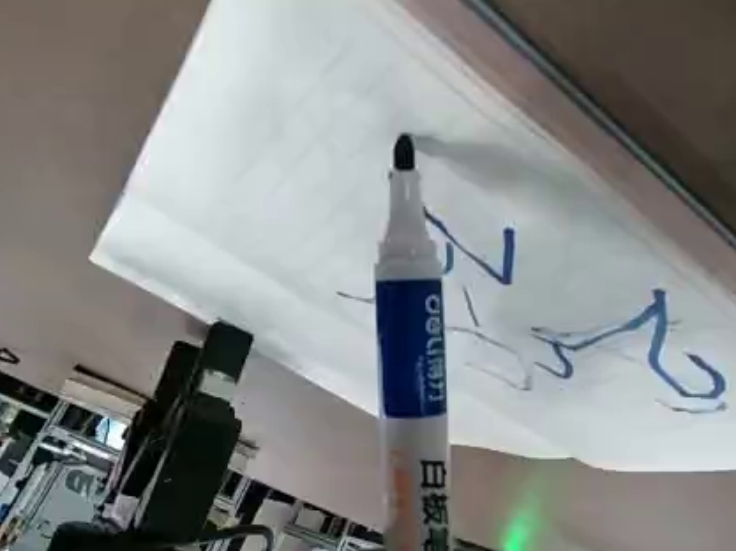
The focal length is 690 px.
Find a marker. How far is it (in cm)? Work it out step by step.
Position in the image: (408, 271)
Opposite edges: (384, 445), (447, 443)
Size in the image = √((447 − 384)² + (445 − 443)²) = 63 px
True size ≈ 1.3 cm
Distance from the camera = focal length × true size / size in the image = 690 × 1.3 / 63 = 14.2 cm
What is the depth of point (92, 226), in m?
0.30
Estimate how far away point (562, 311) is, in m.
0.18
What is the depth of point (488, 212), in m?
0.15
